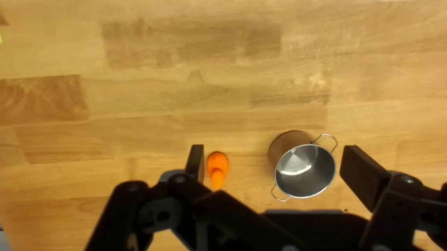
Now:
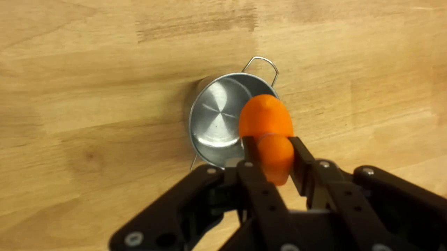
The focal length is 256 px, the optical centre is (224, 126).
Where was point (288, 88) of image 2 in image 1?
[345, 142]
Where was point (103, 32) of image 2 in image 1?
[230, 101]
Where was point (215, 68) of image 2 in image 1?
[294, 126]
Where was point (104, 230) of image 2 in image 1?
hidden
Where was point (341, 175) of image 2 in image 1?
on the gripper
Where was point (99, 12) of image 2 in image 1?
[229, 90]
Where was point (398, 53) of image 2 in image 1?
[446, 125]
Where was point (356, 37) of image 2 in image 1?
[408, 112]
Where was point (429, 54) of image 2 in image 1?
out of view
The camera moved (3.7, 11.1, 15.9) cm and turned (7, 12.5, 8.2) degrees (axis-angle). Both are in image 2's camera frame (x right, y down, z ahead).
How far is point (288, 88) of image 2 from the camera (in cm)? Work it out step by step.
In image 1: (345, 142)
Lens distortion: small
With the camera's turn undone = (345, 142) rotated by (-7, -12.5, -8.2) degrees = (286, 159)
Parallax in y = 159 − 88 = 71 px
Pixels from centre = 159 − 126 = 33 px
Depth = (focal length × move down − pixels from centre × move ahead) / parallax = (256 × 11.1 − 33 × 15.9) / 71 = (2841.6 − 524.7) / 71 = 2316.9 / 71 = 32.6 cm
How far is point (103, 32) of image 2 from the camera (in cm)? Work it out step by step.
In image 1: (230, 101)
Lens distortion: small
With the camera's turn undone = (230, 101) rotated by (-7, -12.5, -8.2) degrees = (172, 136)
Parallax in y = 136 − 32 = 104 px
Pixels from centre = 136 − 126 = 10 px
Depth = (focal length × move down − pixels from centre × move ahead) / parallax = (256 × 11.1 − 10 × 15.9) / 104 = (2841.6 − 159) / 104 = 2682.6 / 104 = 25.8 cm
